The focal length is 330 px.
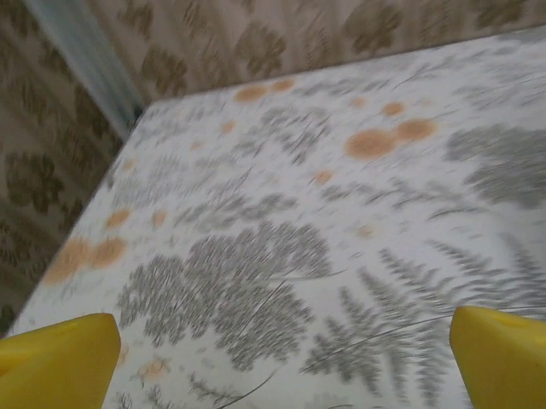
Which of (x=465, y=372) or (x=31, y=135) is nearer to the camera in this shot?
(x=465, y=372)

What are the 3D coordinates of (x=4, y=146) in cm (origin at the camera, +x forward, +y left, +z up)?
(33.0, 27.2, 5.8)

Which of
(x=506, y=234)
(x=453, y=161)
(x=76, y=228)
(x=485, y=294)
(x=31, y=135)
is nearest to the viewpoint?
(x=485, y=294)

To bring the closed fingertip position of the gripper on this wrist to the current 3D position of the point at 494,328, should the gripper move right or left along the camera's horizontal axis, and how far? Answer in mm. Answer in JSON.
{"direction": "right", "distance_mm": 49}

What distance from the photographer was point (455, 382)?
0.157 meters

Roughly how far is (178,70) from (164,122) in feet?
0.330

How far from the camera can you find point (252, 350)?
7.55 inches

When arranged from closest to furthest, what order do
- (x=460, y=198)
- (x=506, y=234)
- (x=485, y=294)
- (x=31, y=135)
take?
(x=485, y=294) < (x=506, y=234) < (x=460, y=198) < (x=31, y=135)

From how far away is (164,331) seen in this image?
0.214m

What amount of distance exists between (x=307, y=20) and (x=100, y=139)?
0.317 metres

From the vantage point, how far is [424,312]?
0.599 ft

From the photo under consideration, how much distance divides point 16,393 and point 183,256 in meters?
0.194

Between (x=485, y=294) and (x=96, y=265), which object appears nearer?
(x=485, y=294)

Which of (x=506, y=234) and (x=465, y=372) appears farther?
(x=506, y=234)

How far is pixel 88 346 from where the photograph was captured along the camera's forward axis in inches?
3.21

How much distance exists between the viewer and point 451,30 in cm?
39.5

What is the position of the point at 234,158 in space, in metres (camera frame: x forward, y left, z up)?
(0.322, 0.040, 0.045)

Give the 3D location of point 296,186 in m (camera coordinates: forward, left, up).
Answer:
(0.275, -0.017, 0.016)

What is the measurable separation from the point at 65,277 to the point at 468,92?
388mm

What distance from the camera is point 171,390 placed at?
0.616ft

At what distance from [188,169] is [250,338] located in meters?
0.190

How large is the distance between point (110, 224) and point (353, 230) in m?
0.217

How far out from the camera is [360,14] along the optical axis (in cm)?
39.2

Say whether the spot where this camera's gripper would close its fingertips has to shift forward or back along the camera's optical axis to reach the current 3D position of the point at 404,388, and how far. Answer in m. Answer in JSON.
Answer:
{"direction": "forward", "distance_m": 0.067}

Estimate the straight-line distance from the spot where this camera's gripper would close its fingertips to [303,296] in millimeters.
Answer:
117

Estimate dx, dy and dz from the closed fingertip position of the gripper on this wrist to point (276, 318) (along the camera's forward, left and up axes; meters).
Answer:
(0.108, 0.001, -0.034)

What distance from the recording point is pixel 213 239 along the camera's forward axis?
10.16 inches
